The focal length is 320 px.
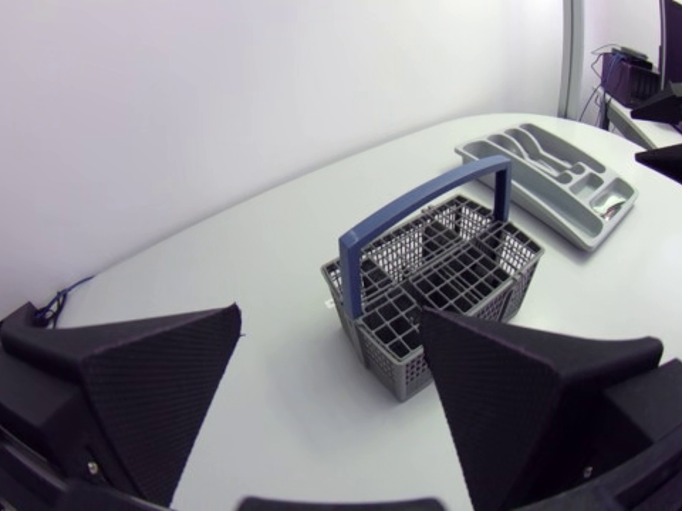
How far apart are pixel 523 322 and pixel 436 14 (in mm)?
776

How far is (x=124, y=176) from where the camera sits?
0.544 meters

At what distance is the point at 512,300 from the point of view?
13.60 inches

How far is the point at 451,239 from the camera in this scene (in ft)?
1.192

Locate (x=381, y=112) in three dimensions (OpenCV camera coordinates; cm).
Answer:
(10.5, -36.5, 76.5)

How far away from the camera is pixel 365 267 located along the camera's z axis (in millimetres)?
356

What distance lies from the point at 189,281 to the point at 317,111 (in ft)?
1.517

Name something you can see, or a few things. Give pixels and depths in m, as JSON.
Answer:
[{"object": "basket", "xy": [446, 277], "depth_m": 0.324}]

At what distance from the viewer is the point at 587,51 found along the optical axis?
931 mm

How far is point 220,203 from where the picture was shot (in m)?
0.701

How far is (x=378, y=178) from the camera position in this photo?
68.9cm

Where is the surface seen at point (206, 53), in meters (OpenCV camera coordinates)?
(-0.260, -0.384, 0.490)

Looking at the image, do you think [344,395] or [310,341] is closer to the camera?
[344,395]

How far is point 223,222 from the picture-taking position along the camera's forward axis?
0.670m

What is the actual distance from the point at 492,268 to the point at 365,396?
20.7 cm

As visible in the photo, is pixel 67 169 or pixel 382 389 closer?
pixel 382 389

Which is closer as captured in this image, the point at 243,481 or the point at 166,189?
the point at 243,481

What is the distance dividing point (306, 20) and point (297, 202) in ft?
1.306
